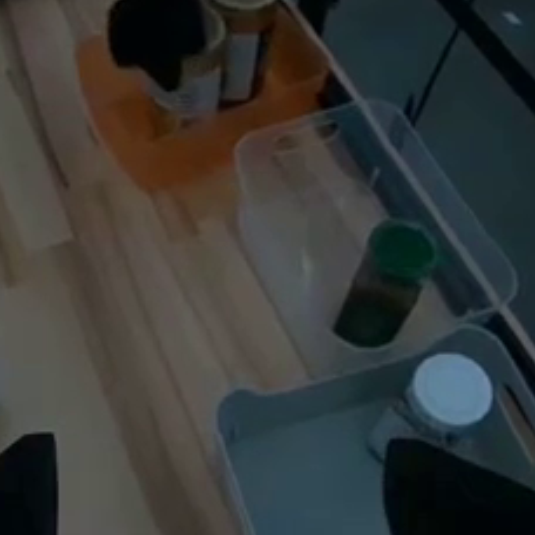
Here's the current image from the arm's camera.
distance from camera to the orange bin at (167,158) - 63.0 cm
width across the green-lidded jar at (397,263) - 4.0 cm
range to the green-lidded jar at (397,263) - 47.8 cm
